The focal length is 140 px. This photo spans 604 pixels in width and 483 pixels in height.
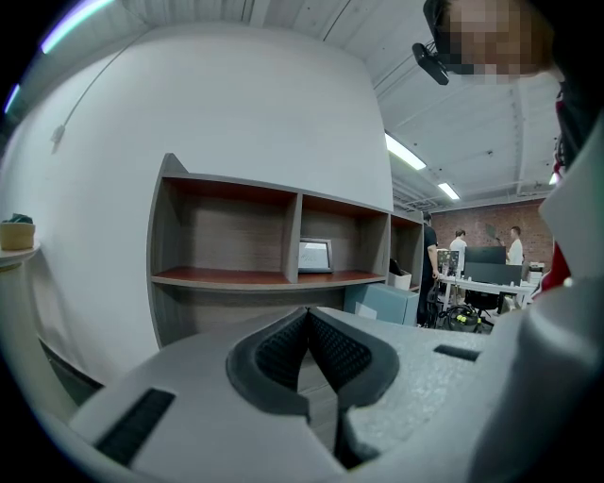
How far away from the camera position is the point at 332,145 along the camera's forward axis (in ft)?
1.662

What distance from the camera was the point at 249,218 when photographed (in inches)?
15.28

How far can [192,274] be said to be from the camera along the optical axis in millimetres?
271

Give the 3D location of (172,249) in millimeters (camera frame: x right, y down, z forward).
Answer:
(-319, 25, 276)

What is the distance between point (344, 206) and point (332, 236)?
13.2 cm

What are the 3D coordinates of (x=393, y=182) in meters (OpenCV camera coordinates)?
(2.050, -1.301, 2.807)

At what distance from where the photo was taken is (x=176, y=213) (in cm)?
28.8

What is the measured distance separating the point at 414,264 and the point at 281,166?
25.84 inches

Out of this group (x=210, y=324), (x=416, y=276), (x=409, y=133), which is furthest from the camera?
(x=409, y=133)

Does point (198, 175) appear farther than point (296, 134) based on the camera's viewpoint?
No

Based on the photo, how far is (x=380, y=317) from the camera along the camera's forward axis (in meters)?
0.325

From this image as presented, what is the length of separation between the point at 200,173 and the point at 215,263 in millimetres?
266

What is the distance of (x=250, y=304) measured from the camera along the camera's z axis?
15.04 inches

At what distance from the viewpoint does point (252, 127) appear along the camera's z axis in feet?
1.288

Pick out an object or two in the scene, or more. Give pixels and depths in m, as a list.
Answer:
- shelf [273, 274]: 0.376 m
- blue box [387, 304]: 0.313 m

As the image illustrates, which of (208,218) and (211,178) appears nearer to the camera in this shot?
(211,178)

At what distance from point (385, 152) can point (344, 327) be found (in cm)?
87.5

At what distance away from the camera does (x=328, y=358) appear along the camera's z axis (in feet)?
0.259
